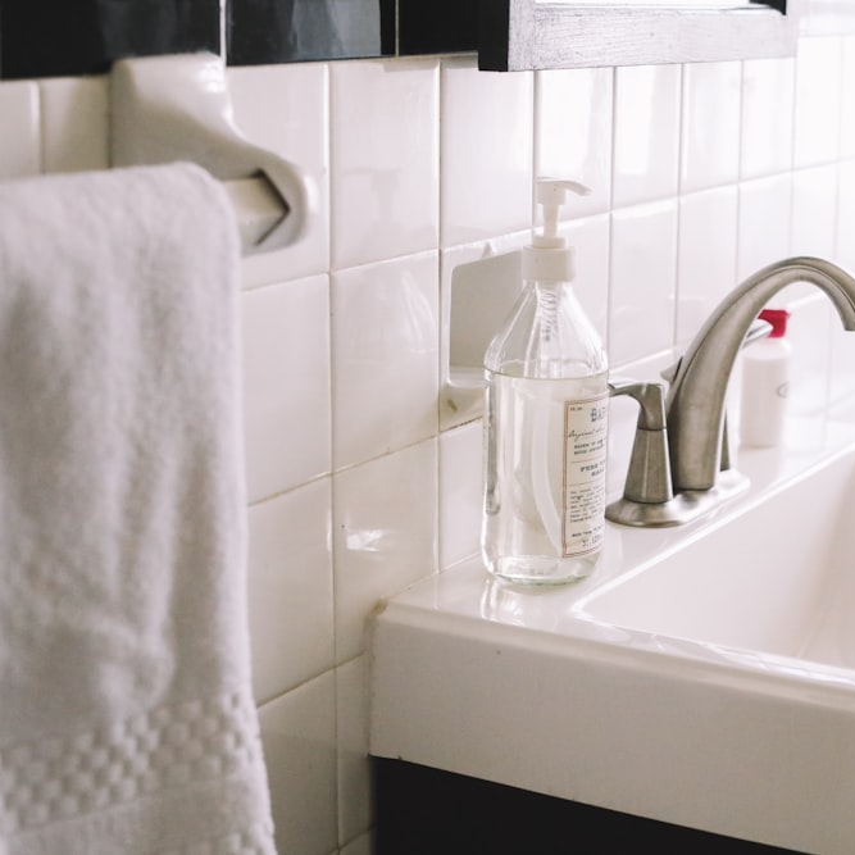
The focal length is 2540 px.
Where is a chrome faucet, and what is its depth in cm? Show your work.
Position in the image: (697, 399)
Edge pixels: (621, 522), (818, 260)
Size in the image = sqrt((818 - 621)^2 + (522 - 260)^2) = 328 px
Real size: about 19.6 cm
Depth = focal length * real size / size in the image = 2540 * 19.6 / 328 = 151.8 cm
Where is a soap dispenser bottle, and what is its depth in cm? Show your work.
Position in the image: (544, 422)
Edge pixels: (540, 583), (551, 180)
Size in the image = sqrt((551 - 540)^2 + (583 - 180)^2) = 403 px
Real size: about 21.8 cm
Depth = focal length * real size / size in the image = 2540 * 21.8 / 403 = 137.4 cm
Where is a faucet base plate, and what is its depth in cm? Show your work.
Position in the image: (678, 504)
Edge pixels: (612, 522), (747, 483)
Size in the image = sqrt((747 - 612)^2 + (522 - 483)^2) = 141 px
Real size: about 8.4 cm
Depth = focal length * real size / size in the image = 2540 * 8.4 / 141 = 151.3 cm
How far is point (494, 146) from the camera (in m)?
1.391
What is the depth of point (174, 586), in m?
1.066
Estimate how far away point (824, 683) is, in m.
1.263
